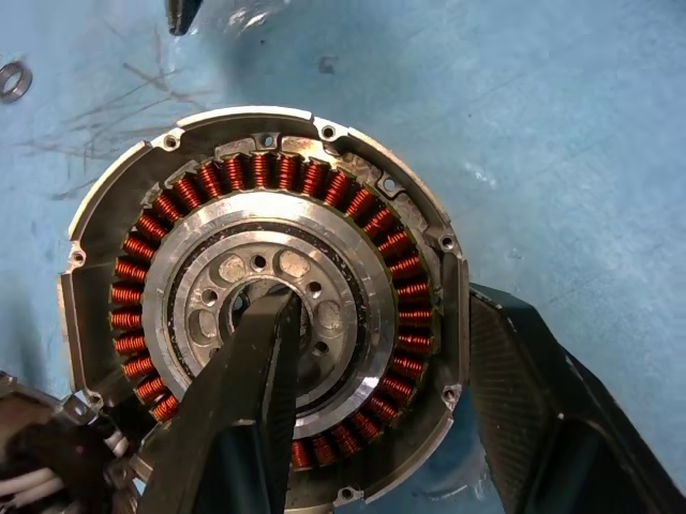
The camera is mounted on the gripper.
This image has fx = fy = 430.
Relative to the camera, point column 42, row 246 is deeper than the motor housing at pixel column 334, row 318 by 3 inches.
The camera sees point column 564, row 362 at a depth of 3 inches.
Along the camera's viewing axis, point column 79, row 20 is 8 inches out.
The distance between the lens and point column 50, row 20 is 8 inches.
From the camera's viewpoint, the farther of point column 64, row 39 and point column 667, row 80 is point column 64, row 39.
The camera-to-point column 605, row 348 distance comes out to 4 inches.
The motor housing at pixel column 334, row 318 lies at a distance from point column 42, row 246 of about 6 inches.
